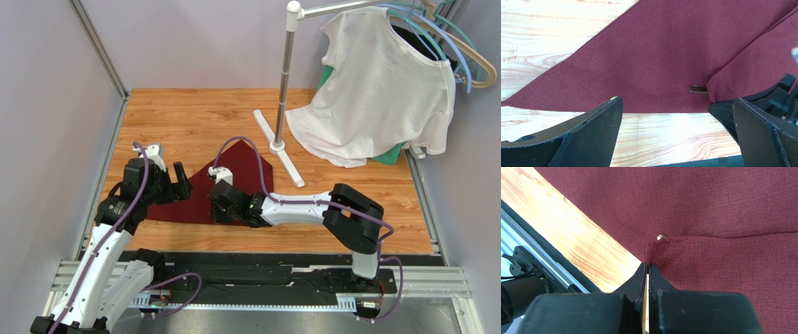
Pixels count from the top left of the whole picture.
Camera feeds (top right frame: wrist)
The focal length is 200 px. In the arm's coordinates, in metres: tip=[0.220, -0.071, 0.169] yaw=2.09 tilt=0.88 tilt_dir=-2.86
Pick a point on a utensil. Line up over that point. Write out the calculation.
Utensil: at (698, 88)
Going straight down, the gripper lands at: (649, 85)
Gap right in the picture: about 0.082 m
Gap up in the picture: about -0.005 m
Picture right, in the arm's axes = (cos(yaw), sin(yaw)) = (cos(2.09), sin(2.09)) = (-0.496, 0.868)
Picture up, in the arm's axes = (-sin(yaw), cos(yaw)) = (-0.868, -0.496)
Move = gap right * picture right + gap up * picture up = 0.082 * (-0.496, 0.868) + (-0.005) * (-0.868, -0.496) = (-0.036, 0.074) m
Goal = tip + move = (0.220, -0.071) + (-0.036, 0.074) = (0.184, 0.003) m
Length of the move = sqrt((-0.036)^2 + 0.074^2) = 0.082 m
Already lined up (within 0.02 m)? 0.082 >= 0.02, so no
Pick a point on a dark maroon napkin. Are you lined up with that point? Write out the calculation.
Dark maroon napkin: at (686, 34)
Going straight down, the gripper lands at: (649, 85)
Gap right in the picture: about 0.059 m
Gap up in the picture: about 0.083 m
Picture right, in the arm's axes = (cos(yaw), sin(yaw)) = (cos(2.09), sin(2.09)) = (-0.496, 0.868)
Picture up, in the arm's axes = (-sin(yaw), cos(yaw)) = (-0.868, -0.496)
Move = gap right * picture right + gap up * picture up = 0.059 * (-0.496, 0.868) + 0.083 * (-0.868, -0.496) = (-0.101, 0.010) m
Goal = tip + move = (0.220, -0.071) + (-0.101, 0.010) = (0.119, -0.061) m
Length of the move = sqrt((-0.101)^2 + 0.010^2) = 0.101 m
Lined up (within 0.02 m)? 0.101 >= 0.02, so no
